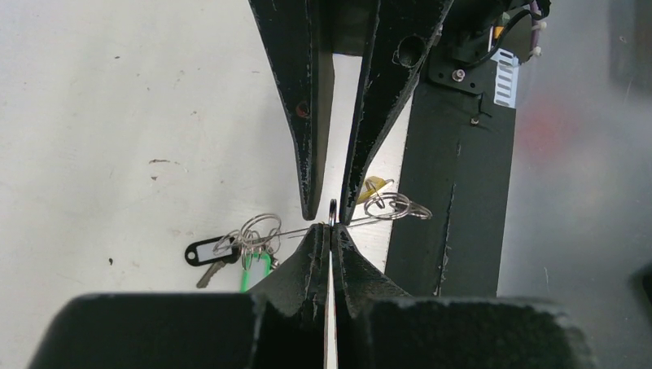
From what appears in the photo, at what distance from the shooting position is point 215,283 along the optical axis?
1.050ft

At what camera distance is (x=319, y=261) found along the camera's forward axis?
10.0cm

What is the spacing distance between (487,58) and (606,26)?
0.687ft

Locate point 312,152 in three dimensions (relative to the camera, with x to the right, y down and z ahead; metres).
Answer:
(-0.005, -0.012, 0.134)

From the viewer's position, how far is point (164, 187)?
0.325 metres

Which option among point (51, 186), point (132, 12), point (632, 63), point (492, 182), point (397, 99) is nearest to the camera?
point (397, 99)

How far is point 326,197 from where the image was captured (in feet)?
1.145

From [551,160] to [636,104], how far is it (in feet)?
0.531

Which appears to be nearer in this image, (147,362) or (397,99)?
(147,362)

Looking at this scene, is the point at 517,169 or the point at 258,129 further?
the point at 517,169

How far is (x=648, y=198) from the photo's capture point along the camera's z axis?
42.4cm

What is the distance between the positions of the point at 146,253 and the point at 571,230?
1.477 feet

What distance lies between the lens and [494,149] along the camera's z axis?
0.393m

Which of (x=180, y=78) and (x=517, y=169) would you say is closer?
(x=180, y=78)

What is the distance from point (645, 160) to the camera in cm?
43.3

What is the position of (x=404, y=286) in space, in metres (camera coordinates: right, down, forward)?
(0.080, 0.102, 0.352)

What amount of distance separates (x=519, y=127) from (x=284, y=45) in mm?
380

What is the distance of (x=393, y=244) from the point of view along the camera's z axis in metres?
0.356

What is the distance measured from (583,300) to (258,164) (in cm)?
38.9

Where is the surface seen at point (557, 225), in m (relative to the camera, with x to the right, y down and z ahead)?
(0.265, 0.047, 0.394)

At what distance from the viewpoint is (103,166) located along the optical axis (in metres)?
0.319

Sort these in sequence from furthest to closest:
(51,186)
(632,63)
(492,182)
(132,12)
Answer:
1. (632,63)
2. (492,182)
3. (132,12)
4. (51,186)

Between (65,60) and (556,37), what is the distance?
21.49 inches
